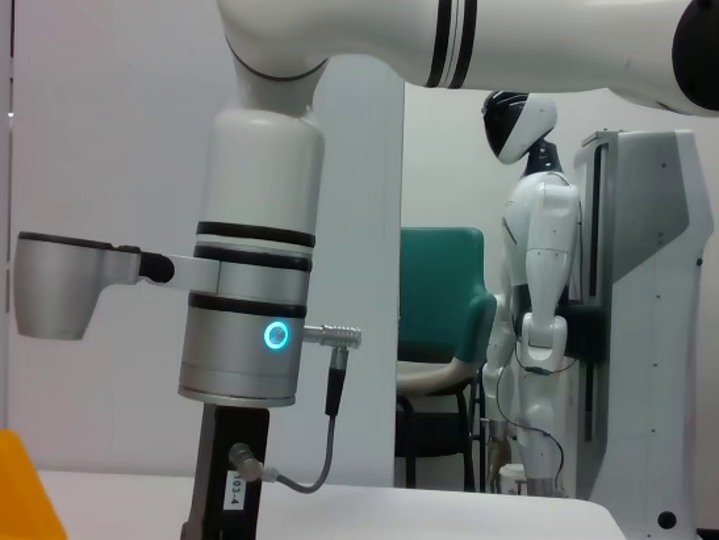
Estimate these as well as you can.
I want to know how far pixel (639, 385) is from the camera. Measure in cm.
roughly 194 centimetres
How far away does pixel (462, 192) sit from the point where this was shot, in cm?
roughly 259 centimetres
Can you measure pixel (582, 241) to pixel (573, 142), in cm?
roughly 70 centimetres
